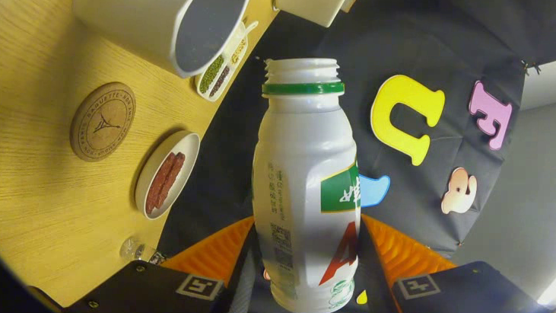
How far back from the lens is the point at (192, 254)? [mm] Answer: around 106 mm
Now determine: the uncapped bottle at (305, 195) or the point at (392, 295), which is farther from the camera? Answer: the uncapped bottle at (305, 195)
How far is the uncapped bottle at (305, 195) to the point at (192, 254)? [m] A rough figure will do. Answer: around 0.06 m
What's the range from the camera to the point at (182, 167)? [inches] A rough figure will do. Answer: around 18 in
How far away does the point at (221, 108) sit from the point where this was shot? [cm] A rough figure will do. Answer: around 76 cm
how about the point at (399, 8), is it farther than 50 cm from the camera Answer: yes
